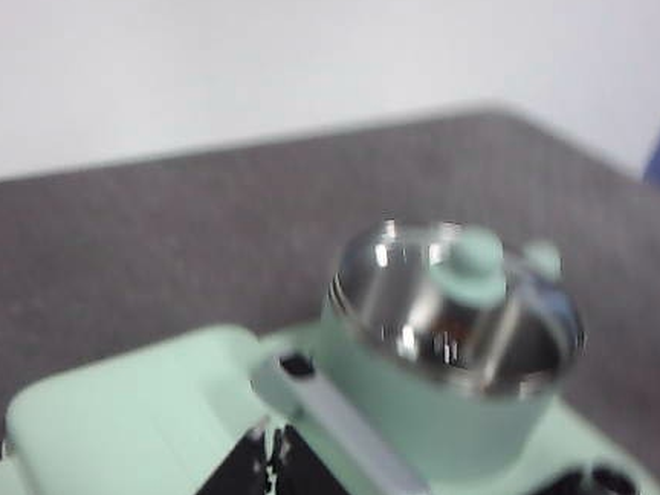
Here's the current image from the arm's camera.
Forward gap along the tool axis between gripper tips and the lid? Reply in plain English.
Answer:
34.5 centimeters from the fingertips.
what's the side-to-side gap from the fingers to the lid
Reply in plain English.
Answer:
Best guess: 9.6 centimeters to the right.
